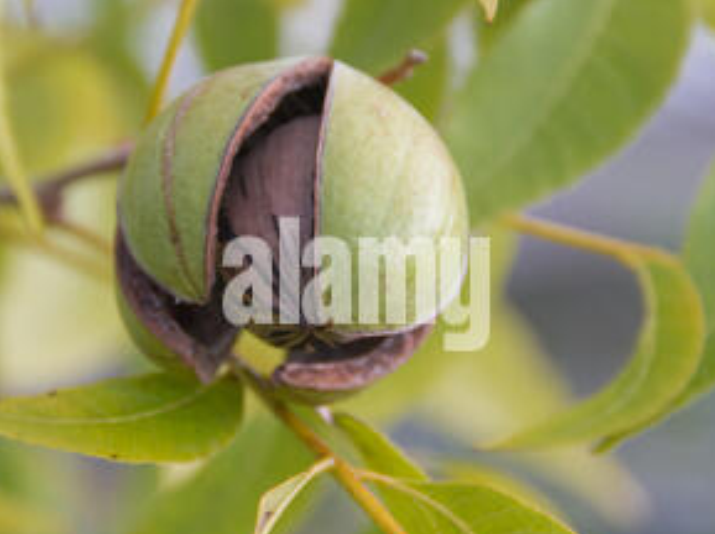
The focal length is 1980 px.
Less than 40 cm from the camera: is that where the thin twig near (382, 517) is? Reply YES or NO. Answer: YES.
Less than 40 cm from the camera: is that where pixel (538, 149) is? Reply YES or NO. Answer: YES.
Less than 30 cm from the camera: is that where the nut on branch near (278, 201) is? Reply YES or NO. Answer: YES.
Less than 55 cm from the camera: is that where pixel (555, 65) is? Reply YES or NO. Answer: YES.
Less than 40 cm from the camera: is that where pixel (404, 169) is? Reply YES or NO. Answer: YES.
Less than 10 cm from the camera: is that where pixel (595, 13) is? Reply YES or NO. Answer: NO.
